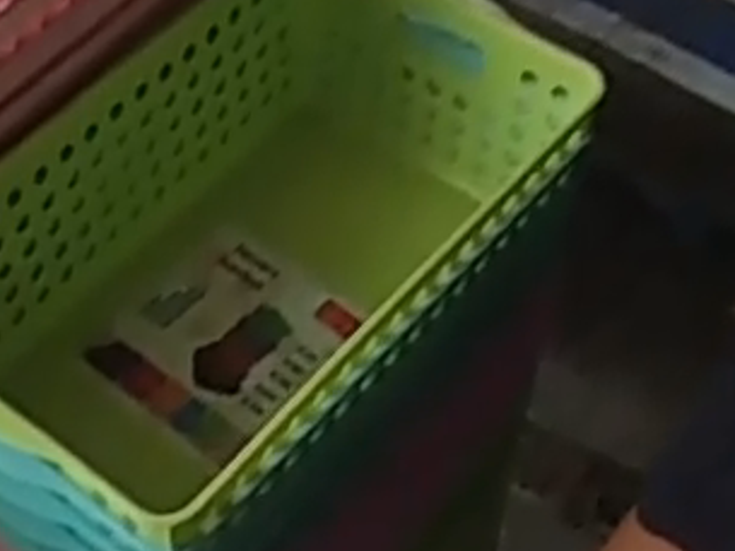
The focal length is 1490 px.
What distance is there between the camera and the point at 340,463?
583 millimetres

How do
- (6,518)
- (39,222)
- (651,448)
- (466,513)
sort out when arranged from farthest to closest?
(651,448)
(466,513)
(39,222)
(6,518)

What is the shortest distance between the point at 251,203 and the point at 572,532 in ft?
3.19

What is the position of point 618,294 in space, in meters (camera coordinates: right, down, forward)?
(0.277, 0.022, 1.683)

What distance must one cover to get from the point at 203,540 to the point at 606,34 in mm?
972

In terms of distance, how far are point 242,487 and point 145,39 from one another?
0.22 meters

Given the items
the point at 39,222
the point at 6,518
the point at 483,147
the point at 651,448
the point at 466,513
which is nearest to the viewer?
the point at 6,518

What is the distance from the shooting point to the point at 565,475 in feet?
5.23

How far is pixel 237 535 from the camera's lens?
526mm

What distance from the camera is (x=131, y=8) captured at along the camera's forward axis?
0.62 meters

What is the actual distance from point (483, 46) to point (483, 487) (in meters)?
0.25

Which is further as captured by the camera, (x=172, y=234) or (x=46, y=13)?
(x=172, y=234)

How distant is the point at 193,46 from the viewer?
2.135ft

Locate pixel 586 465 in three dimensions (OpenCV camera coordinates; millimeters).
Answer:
(234, 204, 1611)

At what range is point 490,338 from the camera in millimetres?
669

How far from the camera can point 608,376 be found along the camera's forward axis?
1.71 meters

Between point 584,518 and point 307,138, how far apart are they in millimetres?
976

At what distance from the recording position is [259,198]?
71.8 centimetres

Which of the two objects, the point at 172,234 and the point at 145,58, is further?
the point at 172,234

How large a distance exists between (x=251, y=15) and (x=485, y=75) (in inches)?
4.32

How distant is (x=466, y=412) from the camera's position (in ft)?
2.27

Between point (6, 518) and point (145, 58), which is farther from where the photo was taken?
point (145, 58)

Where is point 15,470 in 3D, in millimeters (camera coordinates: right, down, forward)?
(-125, 69, 520)
